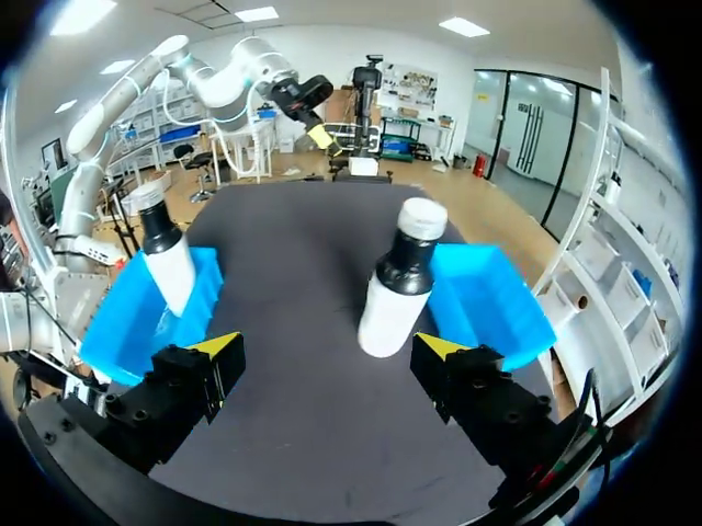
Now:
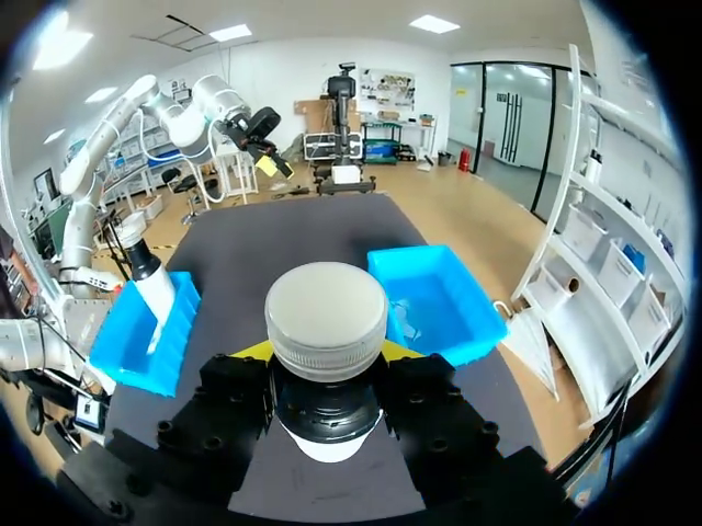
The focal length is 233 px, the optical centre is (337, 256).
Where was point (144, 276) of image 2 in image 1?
[159, 249]
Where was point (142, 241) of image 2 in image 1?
[162, 203]
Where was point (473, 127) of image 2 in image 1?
[491, 134]
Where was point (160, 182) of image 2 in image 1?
[171, 158]
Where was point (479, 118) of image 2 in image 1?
[499, 126]
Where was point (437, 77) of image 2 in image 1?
[460, 79]
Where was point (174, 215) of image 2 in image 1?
[183, 192]
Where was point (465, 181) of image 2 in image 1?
[479, 186]
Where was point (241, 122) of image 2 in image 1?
[290, 87]
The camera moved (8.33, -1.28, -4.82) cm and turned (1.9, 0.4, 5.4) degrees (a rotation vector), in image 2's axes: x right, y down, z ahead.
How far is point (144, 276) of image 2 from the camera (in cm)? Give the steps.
Match in image 1: (159, 249)
Lens distortion: too large to triangulate
Depth by eye ≈ 26.1 cm
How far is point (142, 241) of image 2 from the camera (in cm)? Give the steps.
Match in image 1: (162, 203)
Lens distortion: too large to triangulate
Depth by eye ≈ 25.5 cm
